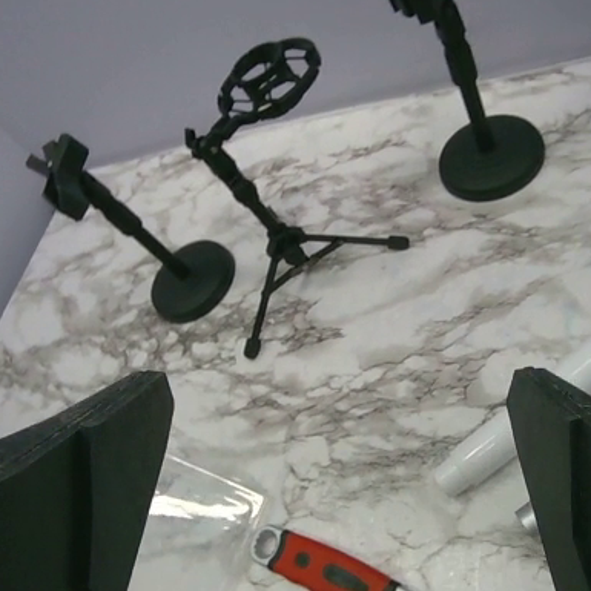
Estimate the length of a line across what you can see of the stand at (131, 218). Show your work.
Actual size ≈ 23.0 cm
Endpoints: (56, 141), (216, 305)
Size in pixels = √((216 - 56)² + (305 - 141)²) = 229 px
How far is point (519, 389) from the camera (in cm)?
14.1
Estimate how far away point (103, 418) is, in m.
0.111
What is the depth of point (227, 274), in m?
0.685
